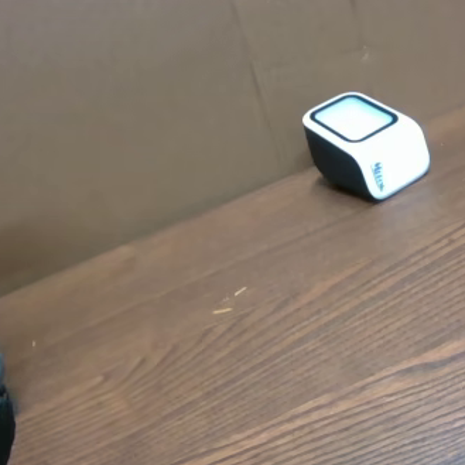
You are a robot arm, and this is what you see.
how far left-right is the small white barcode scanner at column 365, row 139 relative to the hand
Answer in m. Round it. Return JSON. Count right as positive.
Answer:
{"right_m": 0.12}
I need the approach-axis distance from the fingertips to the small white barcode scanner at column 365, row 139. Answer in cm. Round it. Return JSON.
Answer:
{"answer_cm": 42}
